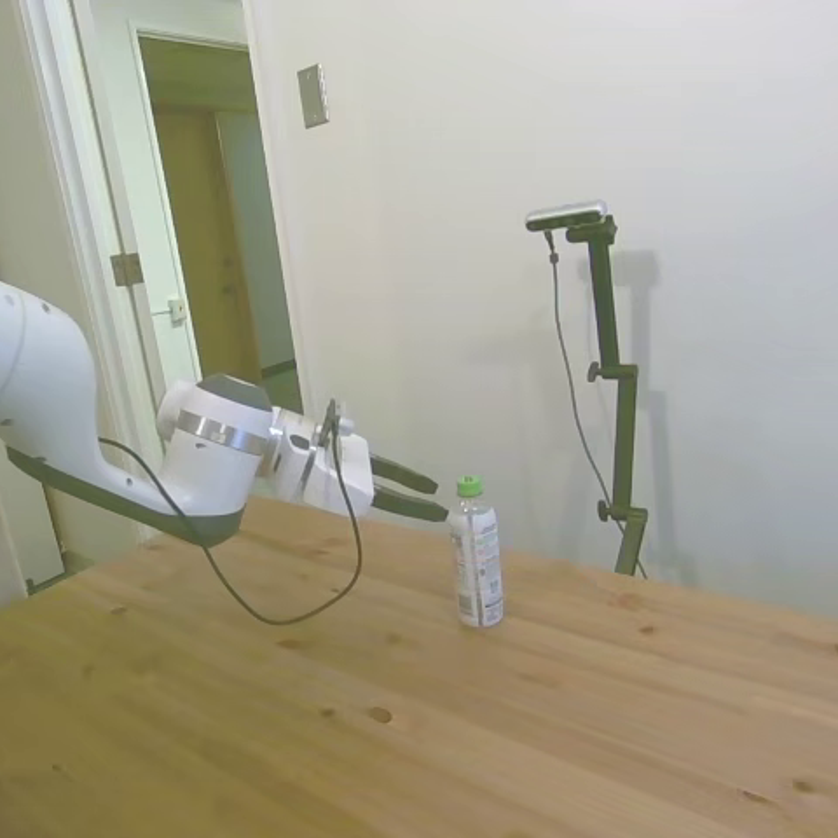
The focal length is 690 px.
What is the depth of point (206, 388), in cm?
71.1
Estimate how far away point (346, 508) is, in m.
0.752
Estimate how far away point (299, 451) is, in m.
0.754
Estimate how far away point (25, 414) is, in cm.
53.8
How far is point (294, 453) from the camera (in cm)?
75.5
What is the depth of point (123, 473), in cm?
63.8
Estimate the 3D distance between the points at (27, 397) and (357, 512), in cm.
36.1
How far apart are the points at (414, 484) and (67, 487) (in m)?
0.442
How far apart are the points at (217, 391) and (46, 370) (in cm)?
19.9
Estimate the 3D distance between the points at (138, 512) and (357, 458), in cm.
28.6
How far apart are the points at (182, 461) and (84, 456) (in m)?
0.127
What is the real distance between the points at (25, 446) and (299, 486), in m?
0.293
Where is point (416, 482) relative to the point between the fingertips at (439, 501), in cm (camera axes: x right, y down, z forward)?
-2.5, -2.1, 3.1
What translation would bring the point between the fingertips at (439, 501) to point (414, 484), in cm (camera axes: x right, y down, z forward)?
-2.7, -1.9, 3.2
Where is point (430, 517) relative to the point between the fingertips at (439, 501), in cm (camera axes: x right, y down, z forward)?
-1.6, 1.3, -4.3
